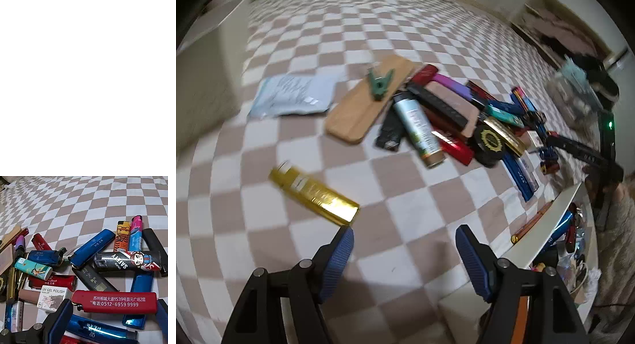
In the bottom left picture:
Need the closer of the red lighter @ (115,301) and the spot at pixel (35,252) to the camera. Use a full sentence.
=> Between the red lighter @ (115,301) and the spot at pixel (35,252), the lens is nearest to the red lighter @ (115,301).
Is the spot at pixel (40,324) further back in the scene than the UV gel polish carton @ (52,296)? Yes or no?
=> No
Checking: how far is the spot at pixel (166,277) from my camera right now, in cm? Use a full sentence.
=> From the viewpoint of this photo, the spot at pixel (166,277) is 13.1 centimeters away.
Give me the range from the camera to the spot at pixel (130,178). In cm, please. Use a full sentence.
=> The distance from the camera to the spot at pixel (130,178) is 29.9 centimeters.
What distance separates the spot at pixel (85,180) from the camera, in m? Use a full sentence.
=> Looking through the camera, the spot at pixel (85,180) is about 0.352 meters away.
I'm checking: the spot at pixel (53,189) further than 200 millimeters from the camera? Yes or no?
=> Yes
